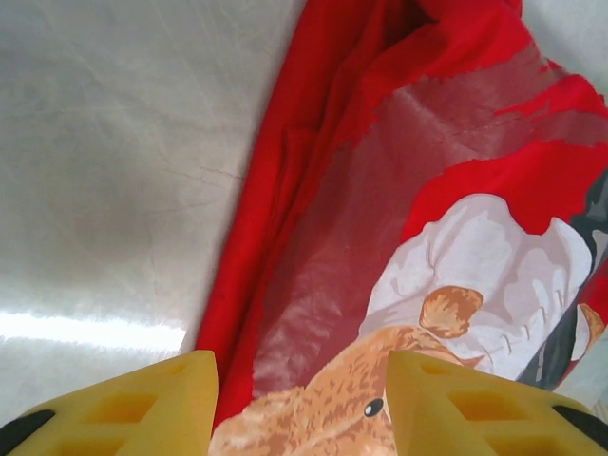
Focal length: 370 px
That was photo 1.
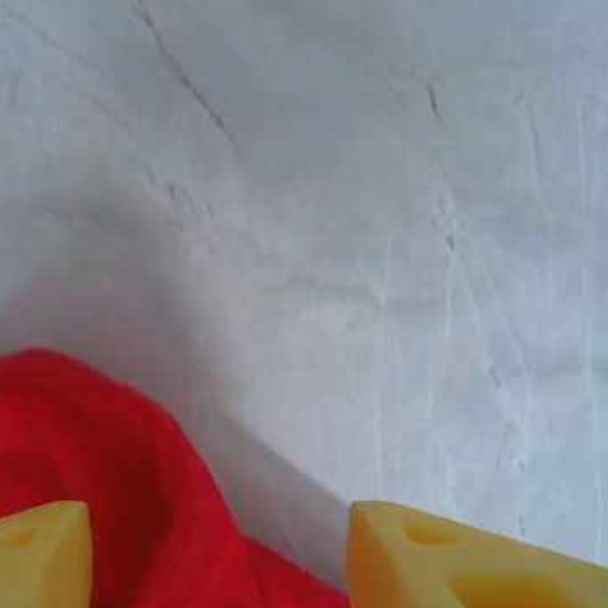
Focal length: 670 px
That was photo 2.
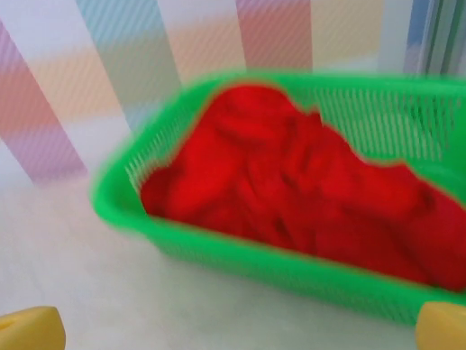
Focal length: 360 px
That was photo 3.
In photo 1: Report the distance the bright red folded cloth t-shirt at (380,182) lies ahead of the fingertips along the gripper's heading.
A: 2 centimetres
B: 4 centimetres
B
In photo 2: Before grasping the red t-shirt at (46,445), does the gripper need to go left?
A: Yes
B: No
A
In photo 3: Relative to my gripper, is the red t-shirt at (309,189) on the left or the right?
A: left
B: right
B
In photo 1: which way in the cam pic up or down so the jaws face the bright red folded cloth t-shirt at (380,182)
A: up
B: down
A
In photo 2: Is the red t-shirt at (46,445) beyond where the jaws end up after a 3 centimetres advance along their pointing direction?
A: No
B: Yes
A
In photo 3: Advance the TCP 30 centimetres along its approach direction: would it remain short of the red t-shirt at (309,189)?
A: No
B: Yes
A
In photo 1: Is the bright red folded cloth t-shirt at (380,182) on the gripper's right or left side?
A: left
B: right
B
